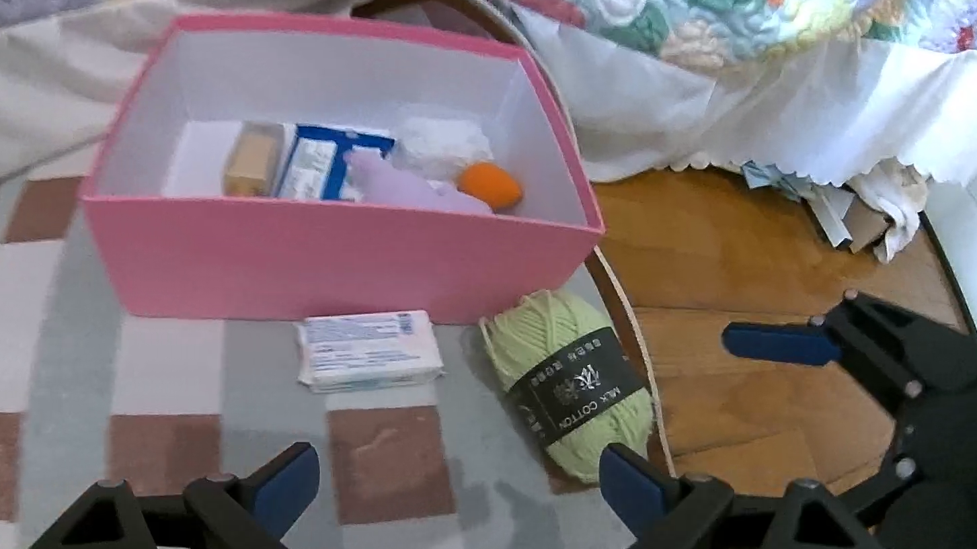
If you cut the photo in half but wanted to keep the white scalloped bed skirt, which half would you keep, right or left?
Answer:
right
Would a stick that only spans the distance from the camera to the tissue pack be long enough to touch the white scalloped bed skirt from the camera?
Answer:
no
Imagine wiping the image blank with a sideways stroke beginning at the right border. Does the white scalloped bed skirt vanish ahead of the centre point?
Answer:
yes
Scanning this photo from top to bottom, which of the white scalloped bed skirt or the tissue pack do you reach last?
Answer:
the tissue pack
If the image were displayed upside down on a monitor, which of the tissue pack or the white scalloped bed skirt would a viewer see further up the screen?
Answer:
the tissue pack
